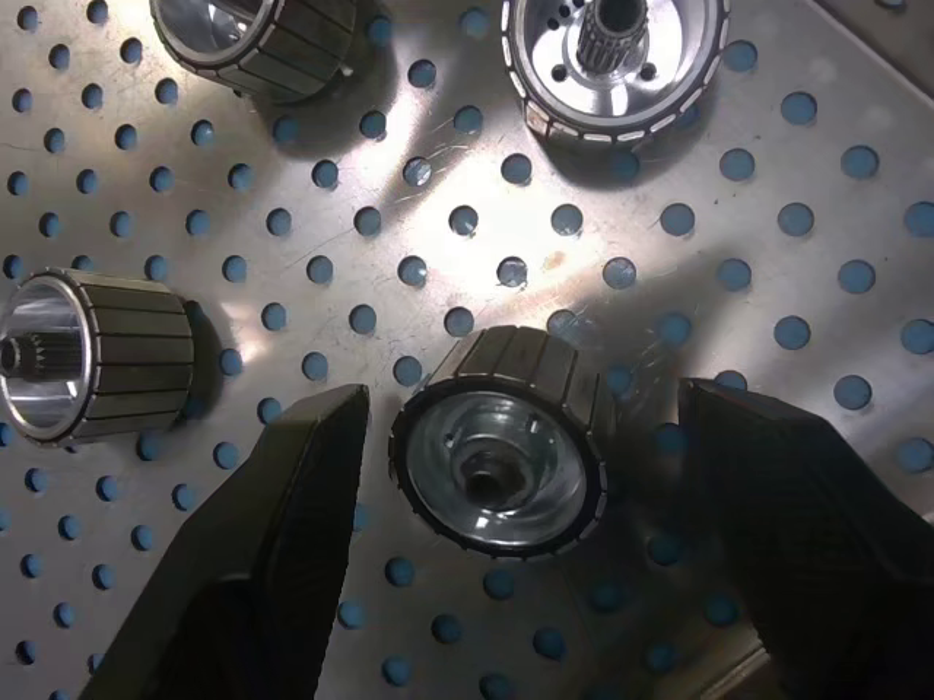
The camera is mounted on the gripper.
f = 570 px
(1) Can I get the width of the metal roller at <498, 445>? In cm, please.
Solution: roughly 3.4 cm
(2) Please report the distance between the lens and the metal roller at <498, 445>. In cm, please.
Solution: roughly 8.8 cm
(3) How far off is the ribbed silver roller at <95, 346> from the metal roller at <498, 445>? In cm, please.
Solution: roughly 7.6 cm
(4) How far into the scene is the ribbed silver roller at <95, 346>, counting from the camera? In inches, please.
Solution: roughly 4.1 in
